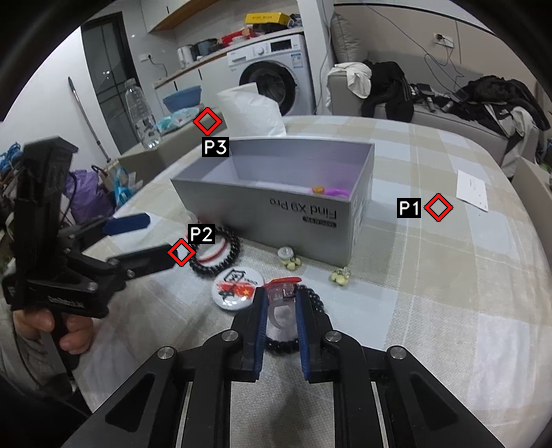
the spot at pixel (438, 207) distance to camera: 18.4 cm
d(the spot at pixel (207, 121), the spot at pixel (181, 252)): 50.5 cm
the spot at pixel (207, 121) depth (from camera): 53.3 cm
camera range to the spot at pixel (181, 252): 20.6 cm
